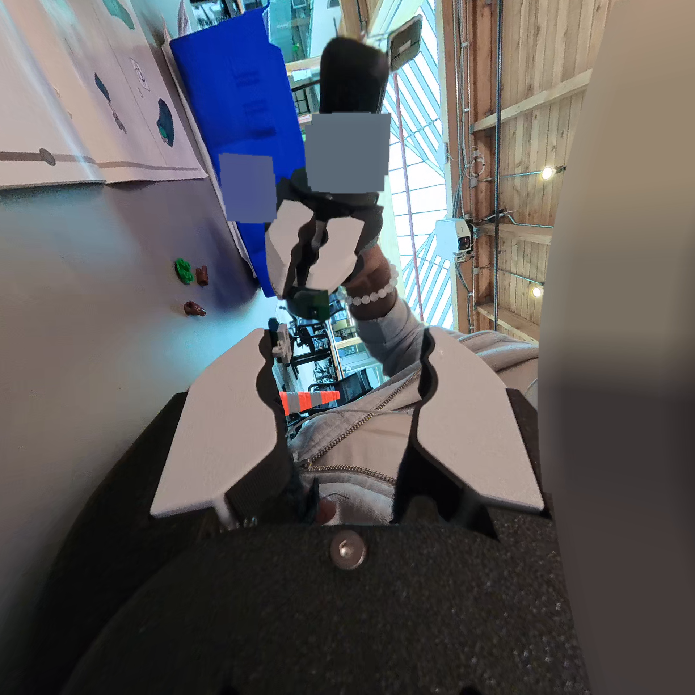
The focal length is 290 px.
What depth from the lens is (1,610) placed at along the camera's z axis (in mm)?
63

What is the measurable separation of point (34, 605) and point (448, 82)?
16.127ft

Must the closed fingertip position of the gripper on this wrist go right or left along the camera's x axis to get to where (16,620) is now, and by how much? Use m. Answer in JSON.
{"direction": "left", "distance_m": 0.074}

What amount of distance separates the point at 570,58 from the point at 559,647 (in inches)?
163.24

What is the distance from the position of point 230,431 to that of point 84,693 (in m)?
0.045

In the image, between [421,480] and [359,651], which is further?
[421,480]

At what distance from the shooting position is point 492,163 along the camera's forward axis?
12.849ft

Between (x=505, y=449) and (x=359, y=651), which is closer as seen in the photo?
(x=359, y=651)

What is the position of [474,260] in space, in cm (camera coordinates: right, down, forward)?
(184.7, -126.4, 423.3)

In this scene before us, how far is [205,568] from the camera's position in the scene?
0.048 m

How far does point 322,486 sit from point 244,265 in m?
0.284

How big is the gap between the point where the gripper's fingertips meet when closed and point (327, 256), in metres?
0.075

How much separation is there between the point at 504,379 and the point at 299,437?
222 mm

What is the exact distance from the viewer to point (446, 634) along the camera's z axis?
0.041 meters

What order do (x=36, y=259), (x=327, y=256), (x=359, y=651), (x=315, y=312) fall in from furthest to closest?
(x=327, y=256)
(x=315, y=312)
(x=36, y=259)
(x=359, y=651)

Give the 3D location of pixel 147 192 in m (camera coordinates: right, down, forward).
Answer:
(-0.121, -0.094, 0.177)

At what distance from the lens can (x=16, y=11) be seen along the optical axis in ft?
0.364

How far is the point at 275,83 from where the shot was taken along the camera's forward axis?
297 millimetres

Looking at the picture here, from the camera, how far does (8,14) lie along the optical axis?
104mm

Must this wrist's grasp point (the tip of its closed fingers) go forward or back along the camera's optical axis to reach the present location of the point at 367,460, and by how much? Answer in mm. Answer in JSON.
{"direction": "forward", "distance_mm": 107}

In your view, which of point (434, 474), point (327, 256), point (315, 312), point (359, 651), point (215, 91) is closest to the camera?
point (359, 651)

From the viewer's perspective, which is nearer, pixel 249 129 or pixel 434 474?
pixel 434 474

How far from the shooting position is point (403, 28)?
1759 millimetres

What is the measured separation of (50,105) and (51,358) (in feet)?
0.323

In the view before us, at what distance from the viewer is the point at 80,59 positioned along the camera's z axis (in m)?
0.142

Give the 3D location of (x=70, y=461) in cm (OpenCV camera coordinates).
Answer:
(-8.2, 3.4, 8.6)

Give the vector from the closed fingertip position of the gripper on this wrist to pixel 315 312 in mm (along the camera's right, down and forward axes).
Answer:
(-19, -11, 24)
